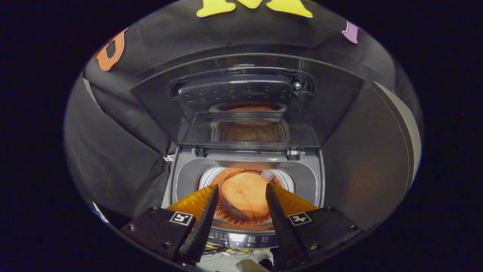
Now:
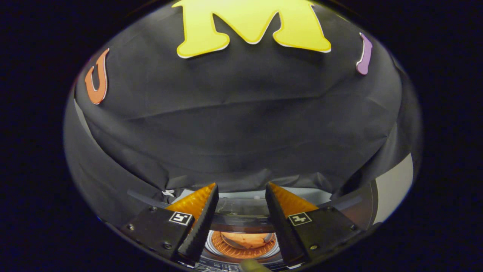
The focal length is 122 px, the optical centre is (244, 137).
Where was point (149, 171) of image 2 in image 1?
[151, 133]
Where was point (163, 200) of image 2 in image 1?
[164, 168]
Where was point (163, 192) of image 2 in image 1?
[165, 157]
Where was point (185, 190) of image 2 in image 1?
[186, 153]
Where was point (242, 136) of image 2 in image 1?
hidden
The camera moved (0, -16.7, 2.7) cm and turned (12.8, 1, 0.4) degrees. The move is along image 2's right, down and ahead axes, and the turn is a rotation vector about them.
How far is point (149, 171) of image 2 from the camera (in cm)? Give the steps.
Match in image 1: (151, 133)
Lens distortion: too large to triangulate
Depth: about 66.3 cm
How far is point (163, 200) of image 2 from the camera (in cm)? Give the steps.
Match in image 1: (164, 168)
Lens distortion: too large to triangulate
Depth: about 86.3 cm
